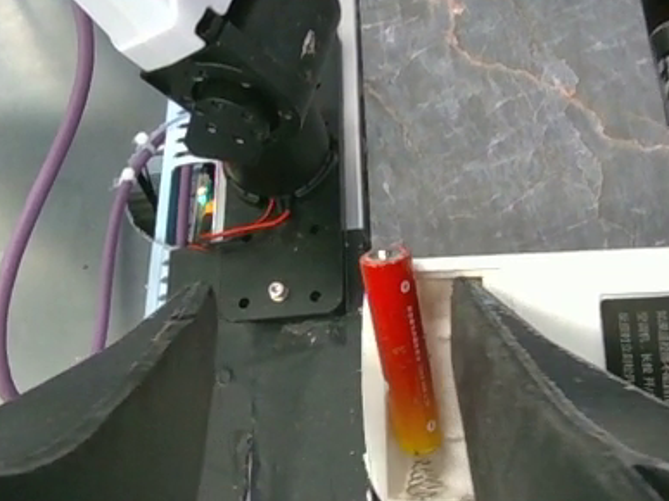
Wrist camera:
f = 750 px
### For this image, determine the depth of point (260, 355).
Close to 0.403 metres.

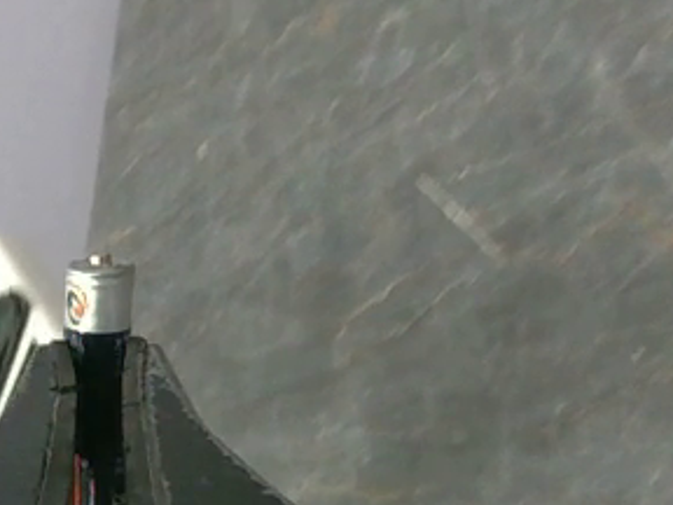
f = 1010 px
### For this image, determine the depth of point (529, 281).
Close to 0.453 metres.

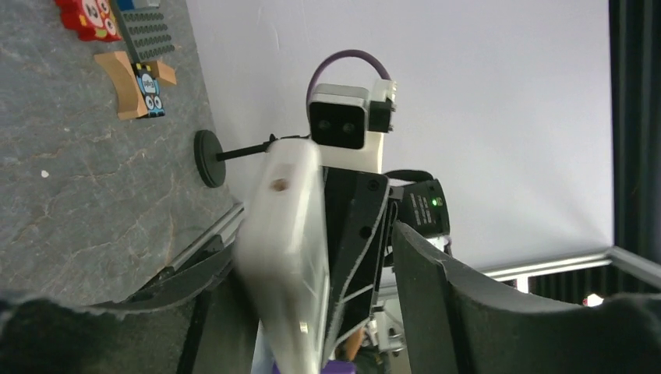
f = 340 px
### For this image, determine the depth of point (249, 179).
Close to 0.832 metres.

